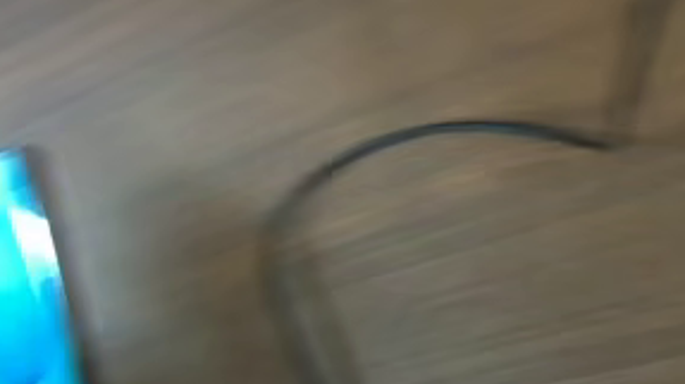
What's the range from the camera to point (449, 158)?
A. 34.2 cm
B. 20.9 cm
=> A
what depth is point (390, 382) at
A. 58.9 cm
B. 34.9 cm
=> B
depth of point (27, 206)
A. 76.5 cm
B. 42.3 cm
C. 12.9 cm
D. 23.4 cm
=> B
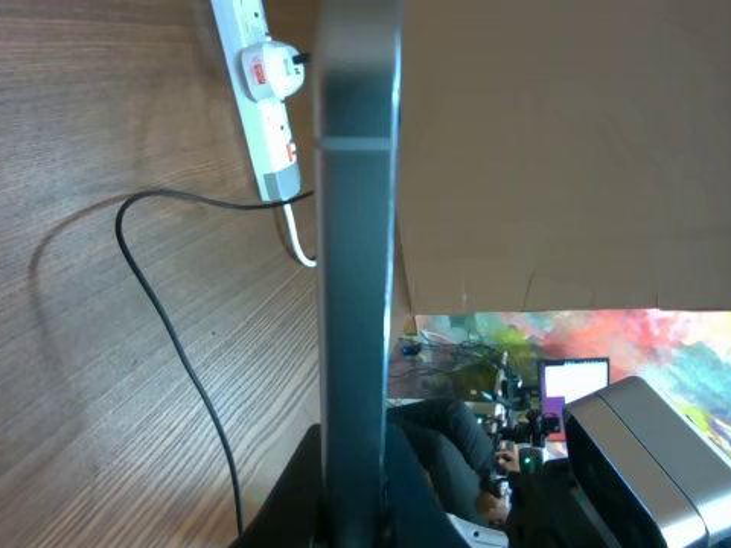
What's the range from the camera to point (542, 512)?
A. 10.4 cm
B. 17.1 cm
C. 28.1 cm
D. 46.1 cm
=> B
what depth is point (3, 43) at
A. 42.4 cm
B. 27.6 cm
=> B
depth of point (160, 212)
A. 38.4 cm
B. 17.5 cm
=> A
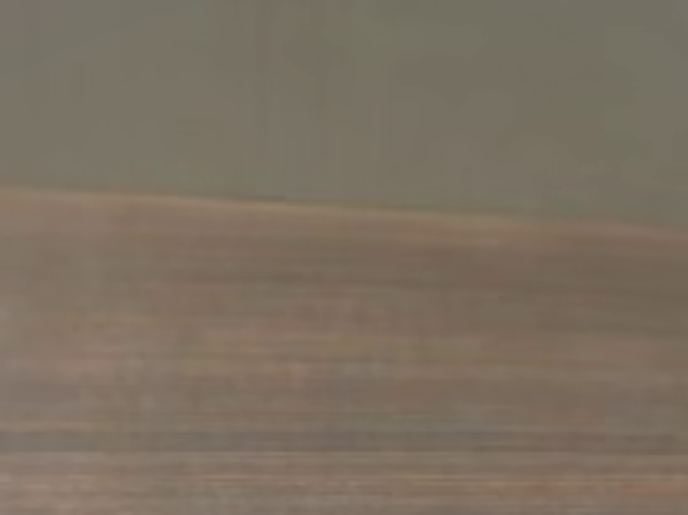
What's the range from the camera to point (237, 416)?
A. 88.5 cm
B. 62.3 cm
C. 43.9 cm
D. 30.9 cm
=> C
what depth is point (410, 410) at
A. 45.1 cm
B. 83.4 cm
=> A
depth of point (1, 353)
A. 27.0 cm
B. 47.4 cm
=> B
